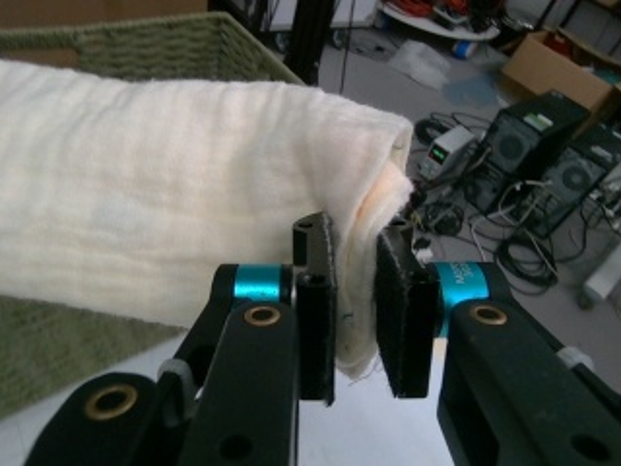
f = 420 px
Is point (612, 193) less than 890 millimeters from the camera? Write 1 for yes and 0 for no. 0
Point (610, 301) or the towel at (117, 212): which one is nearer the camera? the towel at (117, 212)
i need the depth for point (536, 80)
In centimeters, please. about 220.4 centimeters
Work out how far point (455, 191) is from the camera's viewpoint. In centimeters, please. about 156.1 centimeters
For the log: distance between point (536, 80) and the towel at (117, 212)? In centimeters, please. about 254.9 centimeters
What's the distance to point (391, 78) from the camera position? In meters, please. about 2.166 meters
